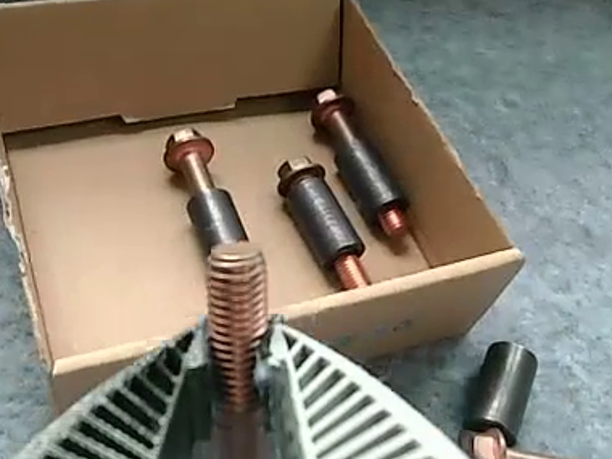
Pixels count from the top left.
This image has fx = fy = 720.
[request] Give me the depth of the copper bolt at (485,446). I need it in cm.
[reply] That's 23.4 centimetres.
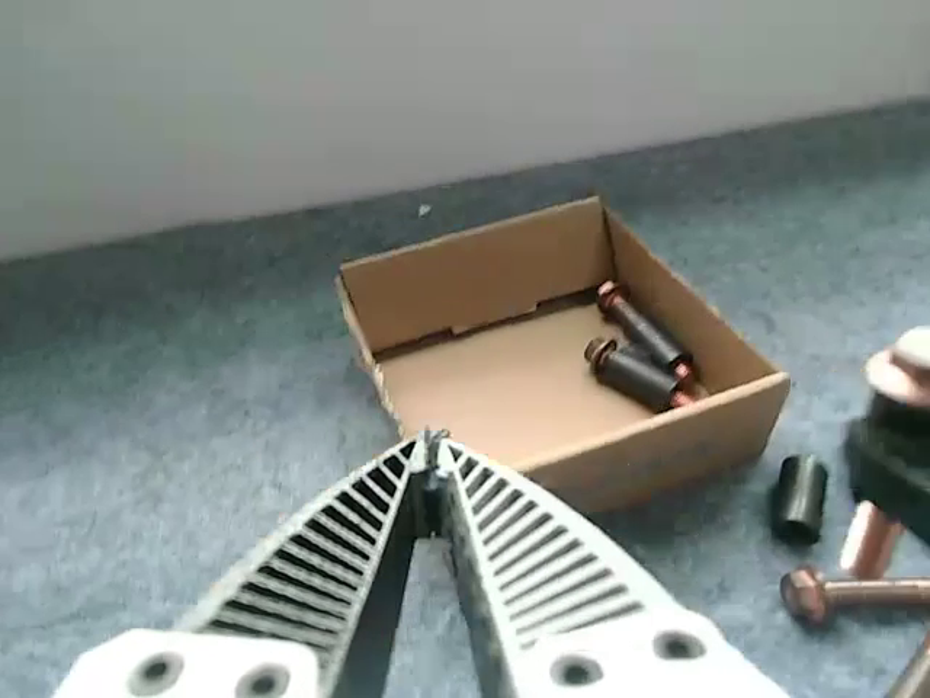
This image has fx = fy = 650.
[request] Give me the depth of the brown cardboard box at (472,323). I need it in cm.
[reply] That's 36.2 centimetres.
